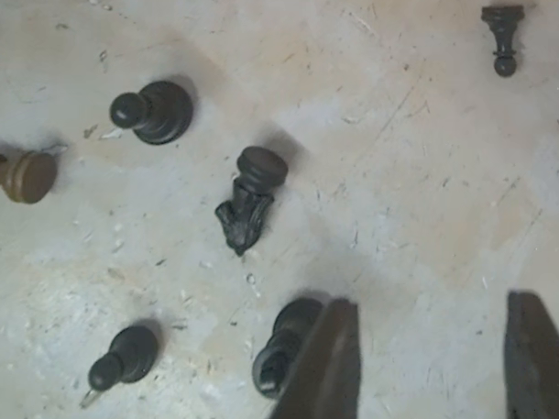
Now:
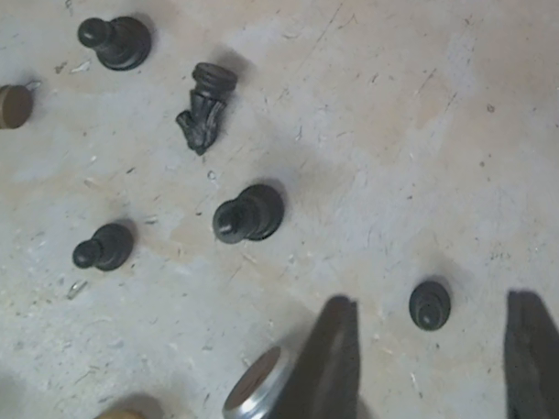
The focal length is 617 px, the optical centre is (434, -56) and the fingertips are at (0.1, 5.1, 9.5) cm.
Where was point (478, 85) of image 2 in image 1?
out of view
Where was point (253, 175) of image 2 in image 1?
[298, 285]
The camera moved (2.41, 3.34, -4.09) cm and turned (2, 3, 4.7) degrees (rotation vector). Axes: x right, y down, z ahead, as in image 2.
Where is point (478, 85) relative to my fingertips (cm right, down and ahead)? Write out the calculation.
In image 1: out of view, so can't triangulate
Depth ≈ 25.3 cm
Right of the camera ≈ 1.8 cm
Down from the camera ≈ 5.4 cm
Offset = (right, down, depth) − fingertips = (1.8, 5.4, 25.3) − (0.1, 5.1, 9.5) = (1.7, 0.3, 15.8) cm
Between the fingers? no
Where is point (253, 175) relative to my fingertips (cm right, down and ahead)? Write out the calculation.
In image 1: (298, 285)
Lens distortion: small
Without the rotation = (298, 285) rotated by (-2, -3, -4.7) degrees = (291, 330)
Parallax in y = 330 − 175 = 155 px
Pixels from centre = 330 − (-56) = 386 px
Depth = (focal length × move down − pixels from centre × move ahead) / parallax = (617 × 3.34 − 386 × (-4.09)) / 155 = (2060.78 − (-1578.74)) / 155 = 3639.52 / 155 = 23.5 cm
Right of the camera ≈ -6.9 cm
Down from the camera ≈ 8.2 cm
Offset = (right, down, depth) − fingertips = (-6.9, 8.2, 23.5) − (0.1, 5.1, 9.5) = (-7.0, 3.1, 14.0) cm
Between the fingers? no
